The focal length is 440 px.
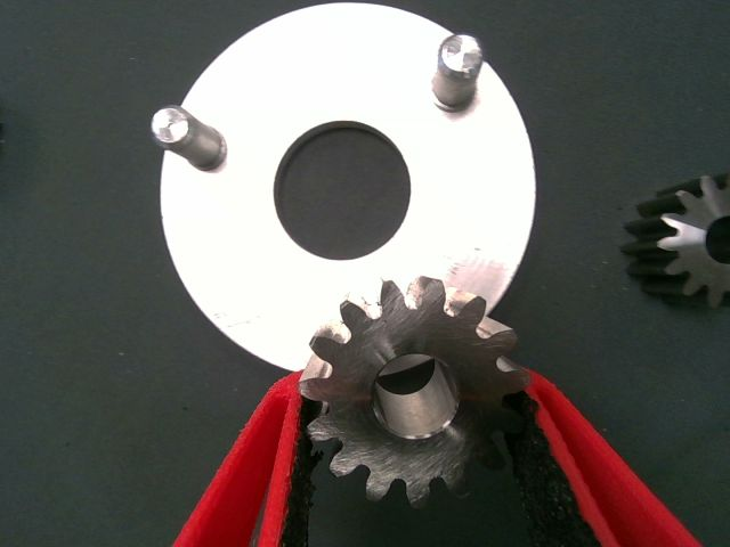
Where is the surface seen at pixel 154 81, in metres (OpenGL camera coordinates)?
(-0.083, 0.078, -0.168)

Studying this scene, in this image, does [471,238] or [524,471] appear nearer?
[524,471]

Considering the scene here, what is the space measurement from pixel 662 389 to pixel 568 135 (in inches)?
3.86

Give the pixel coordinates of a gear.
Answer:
[413,390]

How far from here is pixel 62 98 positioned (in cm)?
17.2

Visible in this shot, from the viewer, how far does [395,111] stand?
15.7 cm

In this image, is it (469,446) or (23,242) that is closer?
(469,446)

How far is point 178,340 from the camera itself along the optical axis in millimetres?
168

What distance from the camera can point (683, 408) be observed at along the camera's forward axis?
6.18 inches

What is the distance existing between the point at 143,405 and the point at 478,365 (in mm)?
145

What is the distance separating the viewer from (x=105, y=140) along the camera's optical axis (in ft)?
0.558

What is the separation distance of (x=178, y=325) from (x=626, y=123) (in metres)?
0.182

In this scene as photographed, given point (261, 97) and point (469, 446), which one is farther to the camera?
point (261, 97)

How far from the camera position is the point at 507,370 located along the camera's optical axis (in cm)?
7.8

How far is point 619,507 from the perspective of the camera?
0.212 feet

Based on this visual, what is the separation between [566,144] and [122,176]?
0.550 ft

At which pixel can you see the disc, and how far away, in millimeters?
[229, 250], 162 millimeters

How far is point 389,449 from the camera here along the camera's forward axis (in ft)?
0.258

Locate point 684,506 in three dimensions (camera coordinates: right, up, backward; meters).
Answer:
(0.114, -0.081, -0.157)
